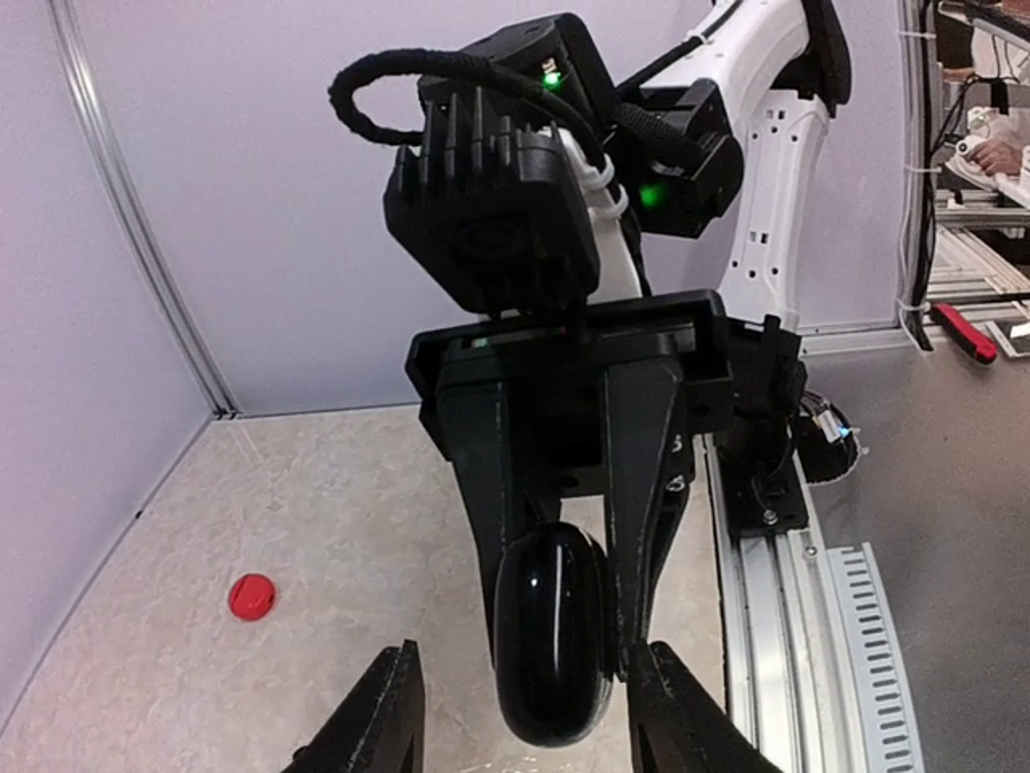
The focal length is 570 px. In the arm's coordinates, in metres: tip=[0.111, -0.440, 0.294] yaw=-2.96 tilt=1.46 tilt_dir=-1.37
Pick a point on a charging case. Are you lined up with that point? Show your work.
Charging case: pixel (547, 653)
Going straight down, the gripper lands at: (539, 704)
Offset right in the picture ≈ 0.004 m
Offset up in the picture ≈ 0.008 m
Picture right, in the arm's axes = (cos(yaw), sin(yaw)) = (cos(-2.96), sin(-2.96)) = (-0.984, -0.181)
Picture up, in the arm's axes = (-sin(yaw), cos(yaw)) = (0.181, -0.984)
Move = offset right × picture right + offset up × picture up = 0.004 × (-0.984, -0.181) + 0.008 × (0.181, -0.984) = (-0.002, -0.009) m
Goal = tip + move = (0.111, -0.440) + (-0.002, -0.009) = (0.109, -0.449) m
Length of the move = √((-0.002)² + (-0.009)²) = 0.009 m
Lined up (within 0.02 m)? 0.009 < 0.02, so yes
